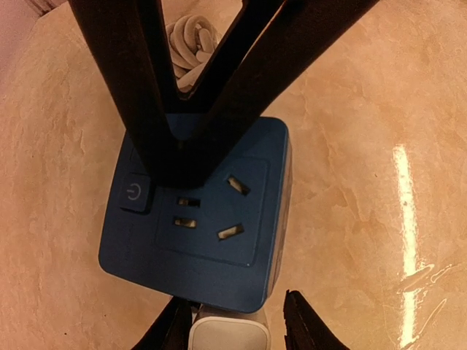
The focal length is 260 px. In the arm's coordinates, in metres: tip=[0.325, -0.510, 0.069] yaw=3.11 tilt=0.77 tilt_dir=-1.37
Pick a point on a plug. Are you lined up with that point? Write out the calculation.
Plug: pixel (228, 332)
Where the gripper would land if lowered straight down: (237, 302)
Error right in the picture: about 0.002 m
Error up in the picture: about -0.006 m
Picture right, in the arm's axes = (cos(yaw), sin(yaw)) = (cos(3.11), sin(3.11)) = (-1.000, 0.032)
Picture up, in the arm's axes = (-sin(yaw), cos(yaw)) = (-0.032, -1.000)
Move = error right * picture right + error up * picture up = 0.002 * (-1.000, 0.032) + (-0.006) * (-0.032, -1.000) = (-0.002, 0.006) m
Goal = tip + move = (0.325, -0.510) + (-0.002, 0.006) = (0.323, -0.504) m
Length of the move = sqrt((-0.002)^2 + 0.006^2) = 0.006 m
Lined up (within 0.02 m)? 0.006 < 0.02, so yes
